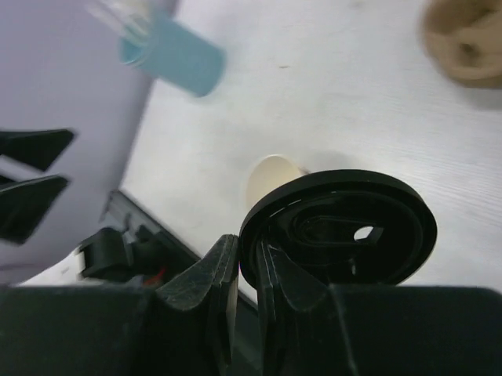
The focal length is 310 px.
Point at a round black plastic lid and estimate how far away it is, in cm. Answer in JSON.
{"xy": [337, 226], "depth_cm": 14.0}
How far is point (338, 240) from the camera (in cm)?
14.9
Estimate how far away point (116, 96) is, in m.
0.754
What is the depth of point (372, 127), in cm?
36.6
